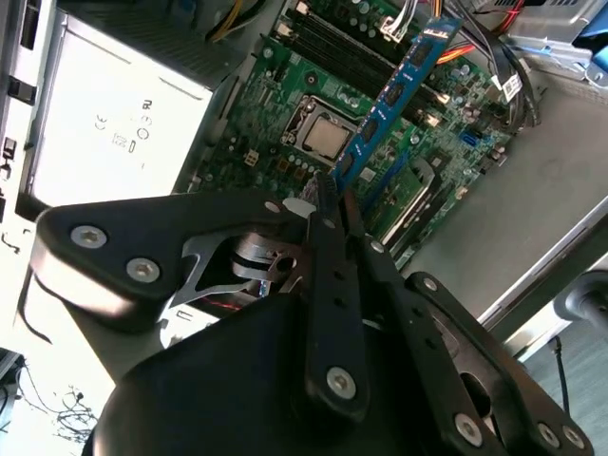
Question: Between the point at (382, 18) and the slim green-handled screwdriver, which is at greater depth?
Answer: no slim green-handled screwdriver in this image

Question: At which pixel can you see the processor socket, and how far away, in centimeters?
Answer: (325, 136), 35 cm

